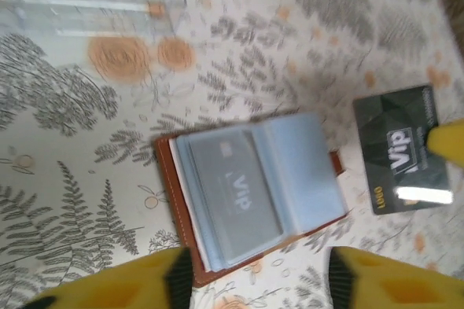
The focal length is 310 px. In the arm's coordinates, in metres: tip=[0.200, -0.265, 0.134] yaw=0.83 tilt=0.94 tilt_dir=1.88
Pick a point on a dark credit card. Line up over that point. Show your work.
Dark credit card: pixel (401, 160)
Where the gripper would land: (149, 257)
Error right in the image ≈ 0.141 m
Error up in the image ≈ 0.062 m
Image right, in the arm's axes = (cos(yaw), sin(yaw)) = (cos(0.83), sin(0.83)) = (0.675, 0.738)
Image up, in the arm's axes = (-sin(yaw), cos(yaw)) = (-0.738, 0.675)
Move = error right · image right + error up · image up = 0.141 · (0.675, 0.738) + 0.062 · (-0.738, 0.675) = (0.049, 0.146) m
Target = tip + move = (0.200, -0.265) + (0.049, 0.146) = (0.249, -0.119) m
Length of the move = √(0.049² + 0.146²) = 0.154 m
Already lined up (within 0.02 m)? 0.154 ≥ 0.02, so no
